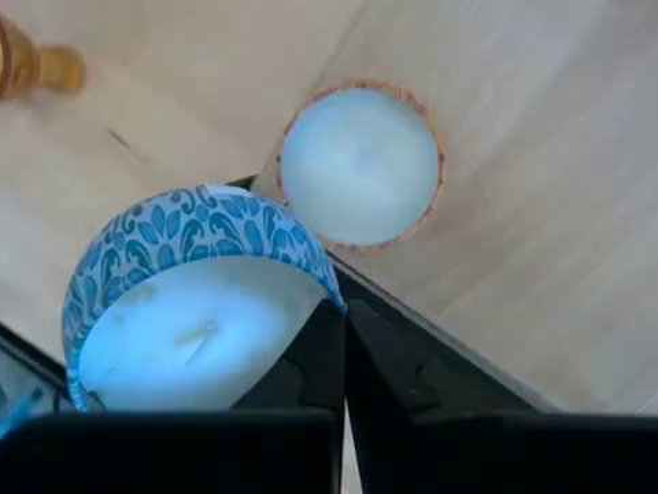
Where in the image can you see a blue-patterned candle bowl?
(196, 302)

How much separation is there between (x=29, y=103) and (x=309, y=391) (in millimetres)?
410

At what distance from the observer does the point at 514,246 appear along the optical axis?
0.623 feet

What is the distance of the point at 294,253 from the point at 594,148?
0.464 feet

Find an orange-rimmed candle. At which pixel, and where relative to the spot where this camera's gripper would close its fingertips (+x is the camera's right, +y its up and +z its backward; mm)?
(362,163), offset (8, 48, -52)

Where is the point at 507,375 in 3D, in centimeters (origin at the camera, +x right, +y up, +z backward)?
(8.0, -5.7, -20.4)

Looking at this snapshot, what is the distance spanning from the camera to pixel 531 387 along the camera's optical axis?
204 millimetres

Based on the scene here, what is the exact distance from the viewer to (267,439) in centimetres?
3.4

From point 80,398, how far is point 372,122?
121mm

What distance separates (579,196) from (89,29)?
1.174 feet

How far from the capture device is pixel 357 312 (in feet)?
0.316

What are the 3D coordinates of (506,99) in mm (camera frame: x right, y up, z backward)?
(69, 57, -176)

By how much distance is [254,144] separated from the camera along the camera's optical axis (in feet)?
1.119

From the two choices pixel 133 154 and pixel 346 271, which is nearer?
pixel 346 271

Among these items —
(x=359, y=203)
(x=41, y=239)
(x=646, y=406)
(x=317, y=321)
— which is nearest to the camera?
(x=317, y=321)

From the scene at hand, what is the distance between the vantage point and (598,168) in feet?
0.585

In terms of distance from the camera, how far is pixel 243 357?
11.1 centimetres

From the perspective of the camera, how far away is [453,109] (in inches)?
7.08

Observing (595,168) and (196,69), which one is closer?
(595,168)
